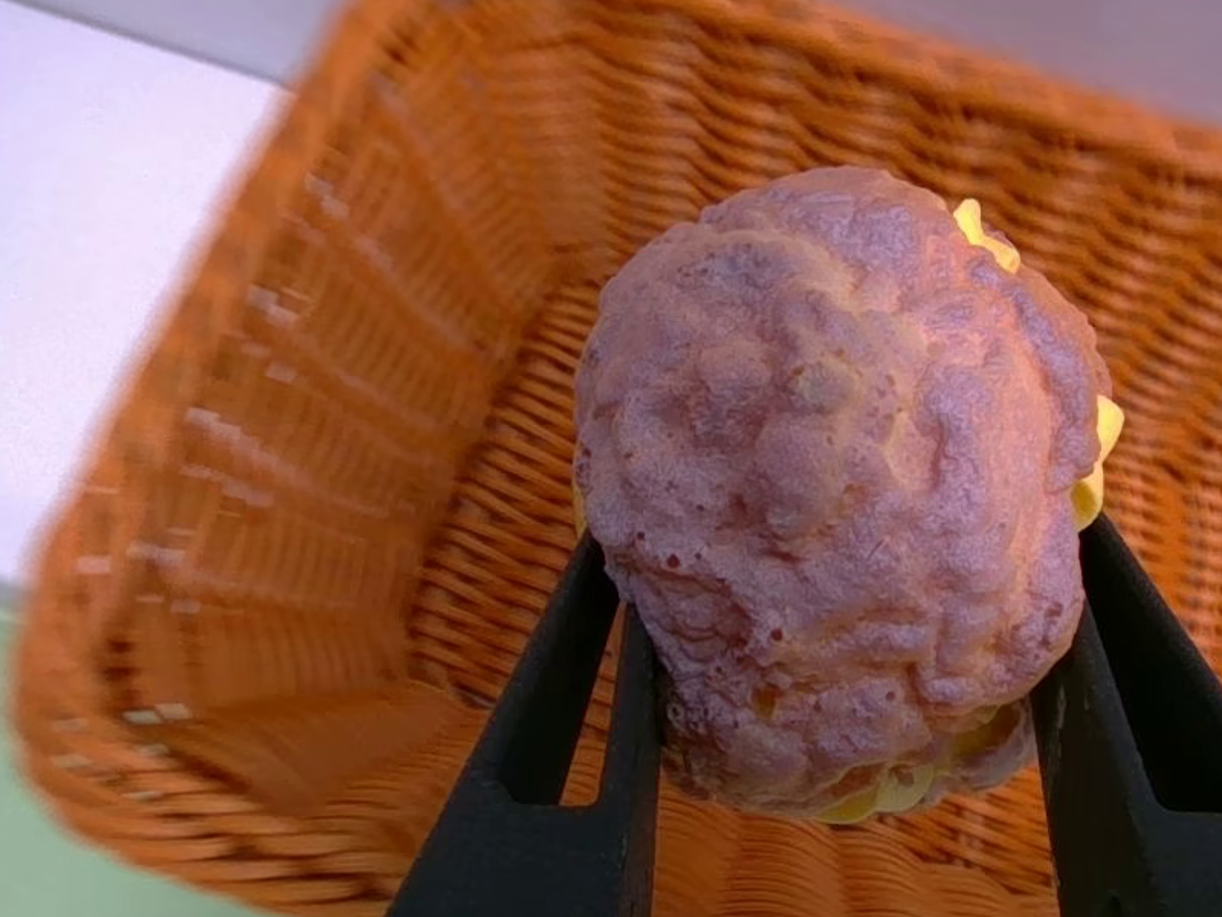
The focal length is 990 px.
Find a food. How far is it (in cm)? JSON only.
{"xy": [833, 489], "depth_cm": 7.9}
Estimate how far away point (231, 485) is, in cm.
18.6
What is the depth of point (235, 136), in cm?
28.3
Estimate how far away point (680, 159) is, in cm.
24.4
